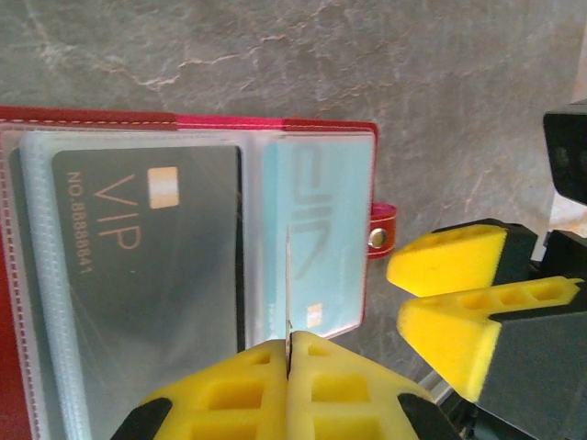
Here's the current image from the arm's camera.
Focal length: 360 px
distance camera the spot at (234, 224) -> About 0.12 m.
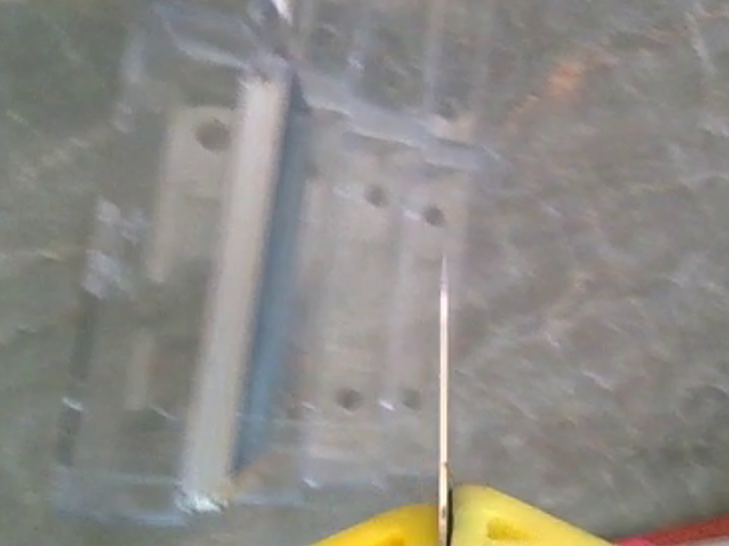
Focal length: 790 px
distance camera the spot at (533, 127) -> About 0.28 m.
